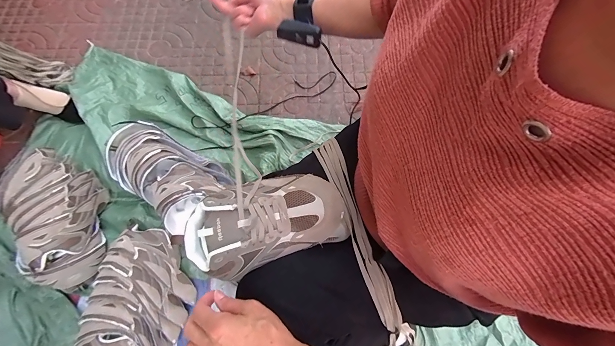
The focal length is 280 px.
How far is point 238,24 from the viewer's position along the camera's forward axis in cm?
53.7

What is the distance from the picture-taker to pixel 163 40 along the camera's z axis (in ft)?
3.42

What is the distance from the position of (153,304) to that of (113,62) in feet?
2.71

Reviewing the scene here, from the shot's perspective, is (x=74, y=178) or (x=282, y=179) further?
(x=74, y=178)

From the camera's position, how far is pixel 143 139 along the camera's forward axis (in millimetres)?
715

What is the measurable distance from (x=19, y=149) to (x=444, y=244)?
3.922 feet

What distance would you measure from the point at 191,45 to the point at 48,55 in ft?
1.55

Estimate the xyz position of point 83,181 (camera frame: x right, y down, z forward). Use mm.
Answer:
(-582, 22, 737)

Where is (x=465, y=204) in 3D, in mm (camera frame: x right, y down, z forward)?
(109, 22, 196)

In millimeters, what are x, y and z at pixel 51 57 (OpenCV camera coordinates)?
(-875, -393, 965)

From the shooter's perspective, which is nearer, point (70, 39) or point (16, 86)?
point (16, 86)

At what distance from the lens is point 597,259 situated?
144mm

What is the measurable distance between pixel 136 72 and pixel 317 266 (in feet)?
3.06

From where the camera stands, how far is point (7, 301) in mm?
709

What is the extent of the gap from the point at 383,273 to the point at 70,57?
121.6 centimetres

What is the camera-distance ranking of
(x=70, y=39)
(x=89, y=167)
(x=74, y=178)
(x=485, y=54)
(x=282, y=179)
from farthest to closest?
(x=70, y=39), (x=89, y=167), (x=74, y=178), (x=282, y=179), (x=485, y=54)

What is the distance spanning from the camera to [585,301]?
149 mm

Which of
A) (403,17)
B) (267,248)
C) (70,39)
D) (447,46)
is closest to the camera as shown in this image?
(447,46)

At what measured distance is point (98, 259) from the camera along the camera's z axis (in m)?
0.72

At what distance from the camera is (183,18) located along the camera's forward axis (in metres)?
1.08

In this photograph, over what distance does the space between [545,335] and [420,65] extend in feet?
0.74

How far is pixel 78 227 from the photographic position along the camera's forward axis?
2.190ft

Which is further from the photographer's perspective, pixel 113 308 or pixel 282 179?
pixel 113 308
